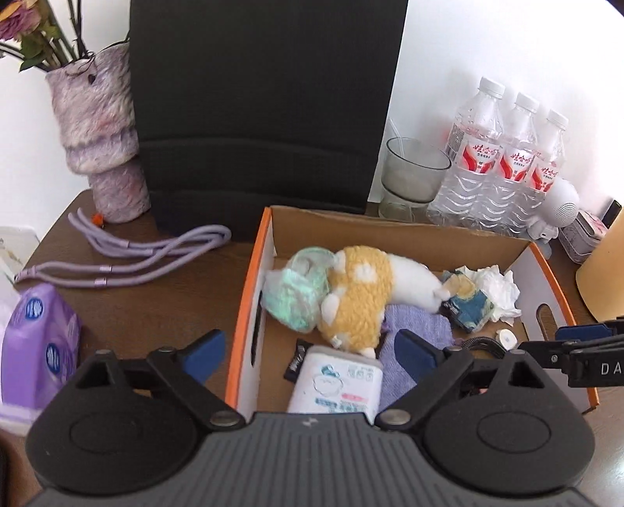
Between the spot at pixel column 125, row 261 and the spot at pixel column 249, row 129, what's closest to the camera? Answer: the spot at pixel column 249, row 129
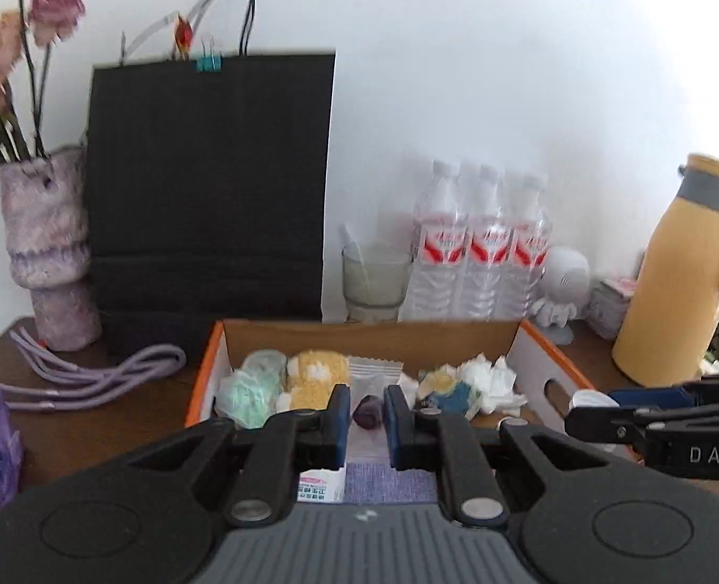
Between the spot at pixel column 504, row 133 and the spot at pixel column 488, row 435, what's closest to the camera? Answer: the spot at pixel column 488, row 435
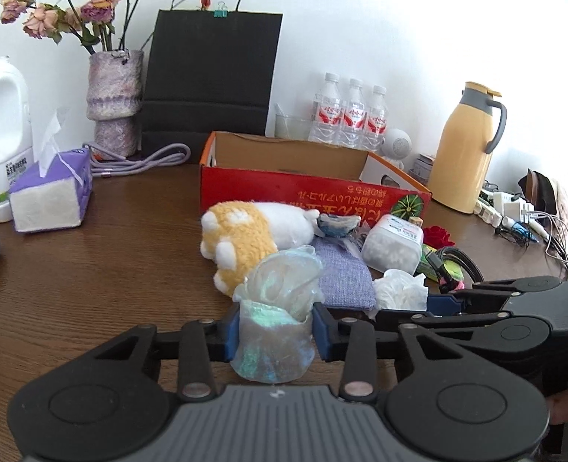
Between the spot at pixel column 337, row 103 and the spot at pixel column 108, row 210, what's closest to the camera? Answer: the spot at pixel column 108, row 210
